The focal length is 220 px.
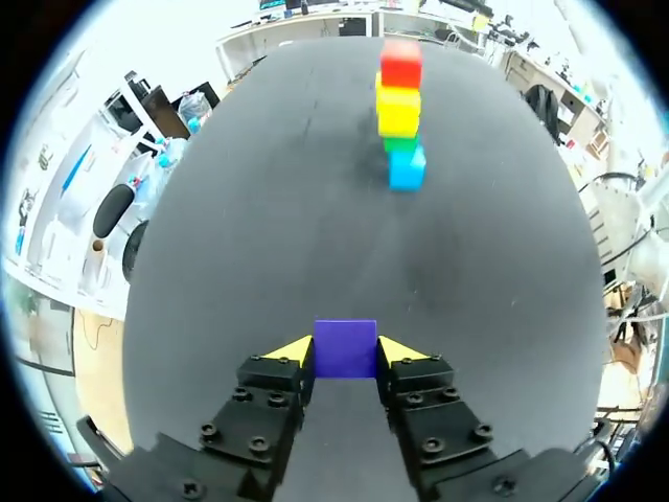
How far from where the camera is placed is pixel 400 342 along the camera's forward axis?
159mm

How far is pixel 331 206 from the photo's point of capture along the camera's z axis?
8.02 inches

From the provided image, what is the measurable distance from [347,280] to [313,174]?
0.119m

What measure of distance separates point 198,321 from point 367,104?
0.347 metres

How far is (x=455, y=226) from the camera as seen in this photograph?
0.622 ft

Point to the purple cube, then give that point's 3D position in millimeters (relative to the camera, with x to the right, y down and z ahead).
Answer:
[344,348], at (0, 44, 99)

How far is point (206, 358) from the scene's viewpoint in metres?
0.158

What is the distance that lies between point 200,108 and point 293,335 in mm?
2078

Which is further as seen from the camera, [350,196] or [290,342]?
[350,196]

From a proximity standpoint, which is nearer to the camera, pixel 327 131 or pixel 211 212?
pixel 211 212

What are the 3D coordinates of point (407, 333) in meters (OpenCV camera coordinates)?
(0.049, 0.061, 0.161)

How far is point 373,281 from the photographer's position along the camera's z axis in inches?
6.97

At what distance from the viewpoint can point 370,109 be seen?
0.259 metres

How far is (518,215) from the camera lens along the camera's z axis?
0.624 feet

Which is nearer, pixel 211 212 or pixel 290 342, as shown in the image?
pixel 290 342

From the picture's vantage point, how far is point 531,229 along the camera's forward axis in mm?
184

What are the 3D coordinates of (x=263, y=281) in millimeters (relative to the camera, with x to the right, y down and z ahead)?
(-70, 23, 182)

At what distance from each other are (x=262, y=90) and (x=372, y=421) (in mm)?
511
